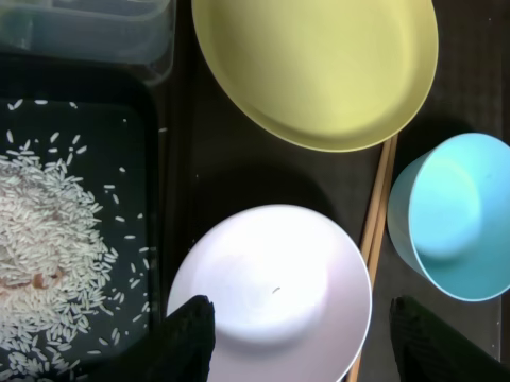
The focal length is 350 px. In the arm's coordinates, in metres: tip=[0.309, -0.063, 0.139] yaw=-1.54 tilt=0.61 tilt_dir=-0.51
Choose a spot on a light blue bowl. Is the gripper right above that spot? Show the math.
Light blue bowl: pixel (463, 202)
Going straight down, the gripper lands at: (225, 254)
Error right in the image ≈ 0.201 m
Error up in the image ≈ 0.038 m
Image right, in the arm's axes = (cos(yaw), sin(yaw)) = (cos(-1.54), sin(-1.54)) = (0.031, -1.000)
Image up, in the arm's axes = (-sin(yaw), cos(yaw)) = (1.000, 0.031)
Move = error right × image right + error up × image up = 0.201 × (0.031, -1.000) + 0.038 × (1.000, 0.031) = (0.044, -0.200) m
Goal = tip + move = (0.309, -0.063) + (0.044, -0.200) = (0.353, -0.263) m
Distance to move = √(0.044² + (-0.200)²) = 0.205 m
Lined up (within 0.02 m)? 0.205 ≥ 0.02, so no
